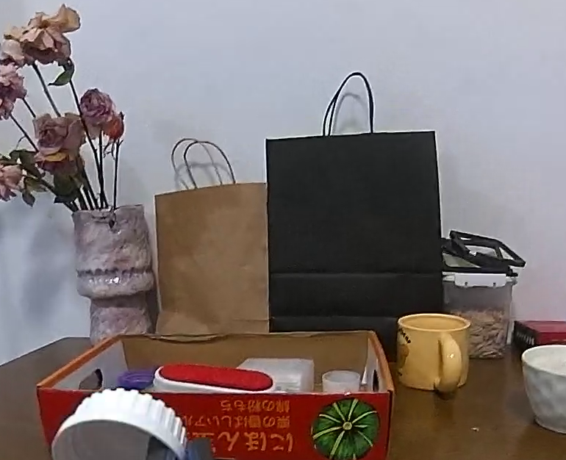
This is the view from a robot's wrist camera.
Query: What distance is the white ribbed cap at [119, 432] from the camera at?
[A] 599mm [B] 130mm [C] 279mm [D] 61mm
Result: B
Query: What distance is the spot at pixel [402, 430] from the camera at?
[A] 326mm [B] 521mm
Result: B
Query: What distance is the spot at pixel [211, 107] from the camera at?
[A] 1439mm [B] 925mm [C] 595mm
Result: B
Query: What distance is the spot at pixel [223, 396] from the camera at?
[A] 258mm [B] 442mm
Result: B
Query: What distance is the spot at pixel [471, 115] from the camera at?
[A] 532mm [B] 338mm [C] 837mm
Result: C
